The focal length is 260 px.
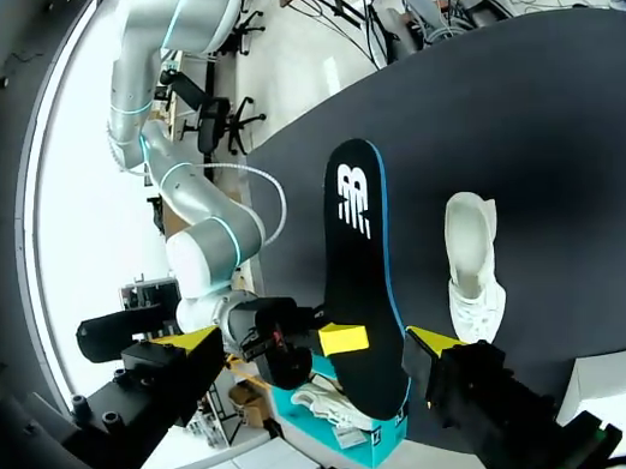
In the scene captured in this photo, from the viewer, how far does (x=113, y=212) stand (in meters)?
2.255

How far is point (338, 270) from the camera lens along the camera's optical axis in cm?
21.2

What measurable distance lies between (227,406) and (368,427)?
129.52 inches

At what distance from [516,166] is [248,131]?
2.591m

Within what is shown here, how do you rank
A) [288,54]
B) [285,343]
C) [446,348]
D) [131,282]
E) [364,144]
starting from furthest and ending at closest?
[131,282] → [288,54] → [285,343] → [364,144] → [446,348]

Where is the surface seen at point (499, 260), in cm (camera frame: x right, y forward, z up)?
(33.9, 37.0, -4.8)

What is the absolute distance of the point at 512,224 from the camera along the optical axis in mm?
347

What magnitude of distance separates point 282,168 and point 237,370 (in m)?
2.505

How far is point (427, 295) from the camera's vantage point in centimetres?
48.7

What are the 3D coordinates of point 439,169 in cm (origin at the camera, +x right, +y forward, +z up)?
(24.9, 44.6, 12.8)

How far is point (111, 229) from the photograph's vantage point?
2.230 metres

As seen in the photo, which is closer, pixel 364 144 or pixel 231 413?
pixel 364 144

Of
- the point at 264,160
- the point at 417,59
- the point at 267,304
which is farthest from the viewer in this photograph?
the point at 264,160

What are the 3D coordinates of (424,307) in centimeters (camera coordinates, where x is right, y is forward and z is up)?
(23.9, 49.0, -15.7)

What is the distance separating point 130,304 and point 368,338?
2794mm

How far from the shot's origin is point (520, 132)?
1.014 ft

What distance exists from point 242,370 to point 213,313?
8.734 ft

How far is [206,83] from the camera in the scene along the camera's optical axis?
320.0 cm

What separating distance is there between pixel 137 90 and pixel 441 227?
62.7cm

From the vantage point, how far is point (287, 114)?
1.989 meters

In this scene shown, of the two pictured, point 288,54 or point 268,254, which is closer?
point 268,254

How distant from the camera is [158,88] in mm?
2247

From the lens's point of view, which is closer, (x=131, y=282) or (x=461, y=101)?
(x=461, y=101)
